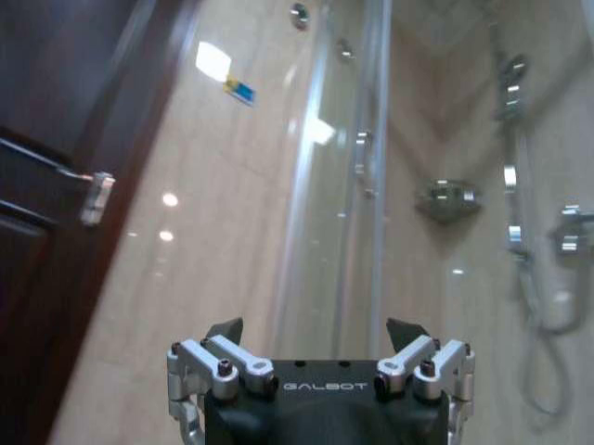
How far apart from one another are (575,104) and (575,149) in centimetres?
15.8

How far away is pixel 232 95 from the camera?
1.19 m

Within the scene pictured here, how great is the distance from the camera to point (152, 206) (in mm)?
952

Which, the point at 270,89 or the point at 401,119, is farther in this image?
the point at 401,119

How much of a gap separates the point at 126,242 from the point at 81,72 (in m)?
0.54

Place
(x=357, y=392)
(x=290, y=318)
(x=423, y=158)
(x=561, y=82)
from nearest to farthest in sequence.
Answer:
(x=357, y=392) → (x=290, y=318) → (x=561, y=82) → (x=423, y=158)

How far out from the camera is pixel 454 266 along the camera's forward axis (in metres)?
1.45

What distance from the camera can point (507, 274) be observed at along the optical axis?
1.21 metres

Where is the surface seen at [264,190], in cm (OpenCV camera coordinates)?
(-13.9, -10.6, 114.9)

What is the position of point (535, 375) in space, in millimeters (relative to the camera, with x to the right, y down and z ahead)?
(799, 379, 1013)

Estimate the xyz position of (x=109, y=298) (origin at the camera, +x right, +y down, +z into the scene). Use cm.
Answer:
(-53.6, 14.9, 83.5)

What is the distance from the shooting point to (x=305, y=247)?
114.7cm

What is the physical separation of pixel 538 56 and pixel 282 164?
125.6cm

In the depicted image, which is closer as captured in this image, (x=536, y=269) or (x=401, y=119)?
(x=536, y=269)

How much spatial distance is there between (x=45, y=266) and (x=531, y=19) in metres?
2.16

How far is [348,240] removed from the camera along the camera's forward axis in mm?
775

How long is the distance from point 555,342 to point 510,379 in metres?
0.17

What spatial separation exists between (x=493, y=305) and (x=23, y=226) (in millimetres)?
1652

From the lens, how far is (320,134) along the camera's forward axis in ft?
4.24

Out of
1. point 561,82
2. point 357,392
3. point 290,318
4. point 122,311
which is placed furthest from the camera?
point 561,82

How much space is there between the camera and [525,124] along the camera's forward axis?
1.35m

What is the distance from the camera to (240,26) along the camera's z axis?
4.255 ft

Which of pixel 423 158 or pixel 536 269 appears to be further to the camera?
pixel 423 158
